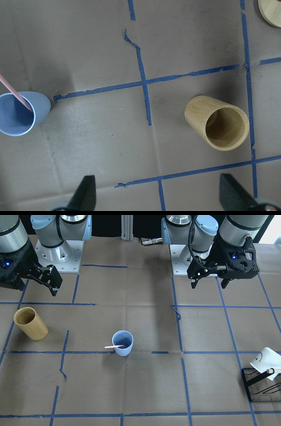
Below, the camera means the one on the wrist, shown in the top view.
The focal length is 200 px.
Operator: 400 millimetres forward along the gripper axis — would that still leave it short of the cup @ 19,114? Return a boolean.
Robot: false
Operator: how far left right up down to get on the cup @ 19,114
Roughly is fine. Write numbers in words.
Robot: two hundred sixty-five millimetres to the left, then fifteen millimetres up
